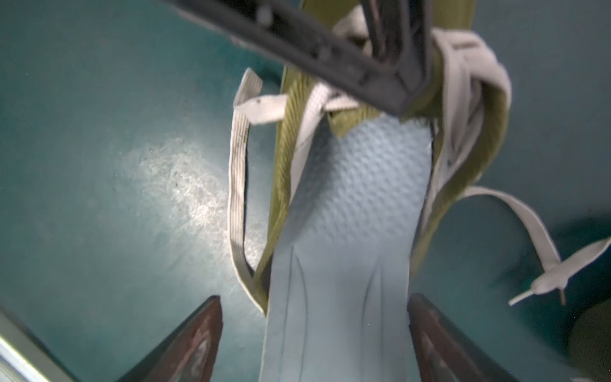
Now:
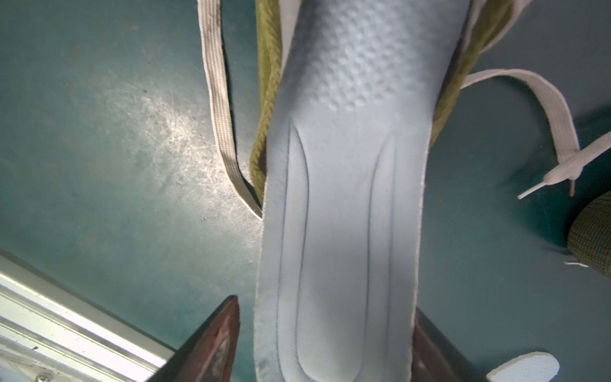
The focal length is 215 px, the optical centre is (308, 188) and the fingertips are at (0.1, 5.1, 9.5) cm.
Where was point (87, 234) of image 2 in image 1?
[92, 304]
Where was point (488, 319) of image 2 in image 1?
out of view
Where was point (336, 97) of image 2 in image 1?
[331, 230]
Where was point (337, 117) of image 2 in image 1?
[332, 247]
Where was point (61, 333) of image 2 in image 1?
out of view
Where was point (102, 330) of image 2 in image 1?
out of view
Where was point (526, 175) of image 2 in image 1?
[515, 279]
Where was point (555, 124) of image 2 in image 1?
[534, 235]
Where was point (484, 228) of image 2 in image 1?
[481, 329]
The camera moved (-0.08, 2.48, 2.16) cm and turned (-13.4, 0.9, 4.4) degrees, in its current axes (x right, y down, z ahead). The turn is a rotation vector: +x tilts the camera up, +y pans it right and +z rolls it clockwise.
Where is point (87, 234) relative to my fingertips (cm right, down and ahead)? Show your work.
In image 1: (92, 304)
Lens distortion: small, but non-square pixels can throw off triangulation
Estimated depth ≈ 16.1 cm
Right of the camera ≈ -16.6 cm
Down from the camera ≈ 3.2 cm
Offset = (right, down, depth) - fingertips = (-16.6, 3.2, 16.1) - (0.1, 5.1, 9.5) = (-16.7, -1.9, 6.6) cm
Between the fingers? no
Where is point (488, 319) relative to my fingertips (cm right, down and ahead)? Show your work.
In image 1: out of view, so can't triangulate
Estimated depth ≈ 22.7 cm
Right of the camera ≈ 19.1 cm
Down from the camera ≈ 13.0 cm
Offset = (right, down, depth) - fingertips = (19.1, 13.0, 22.7) - (0.1, 5.1, 9.5) = (19.0, 7.9, 13.2) cm
Between the fingers? no
